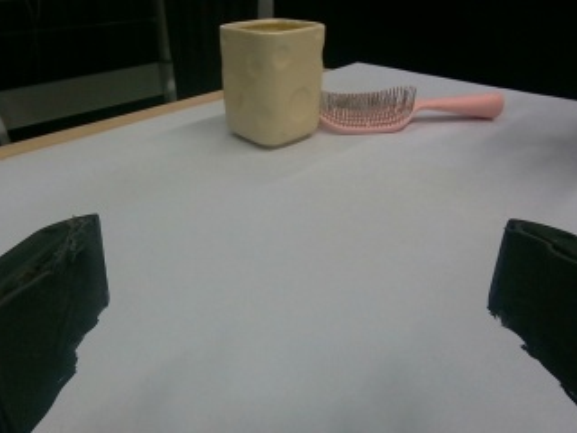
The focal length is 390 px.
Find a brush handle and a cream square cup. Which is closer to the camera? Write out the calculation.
Brush handle: at (476, 105), depth ~ 45.0 cm
Cream square cup: at (271, 47), depth ~ 34.0 cm
Comparison: 34.0 < 45.0
Closer to the camera: cream square cup
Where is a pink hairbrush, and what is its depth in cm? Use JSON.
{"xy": [377, 112], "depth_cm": 44.9}
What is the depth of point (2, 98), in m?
1.476
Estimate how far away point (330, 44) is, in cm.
142.3
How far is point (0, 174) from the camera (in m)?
0.360
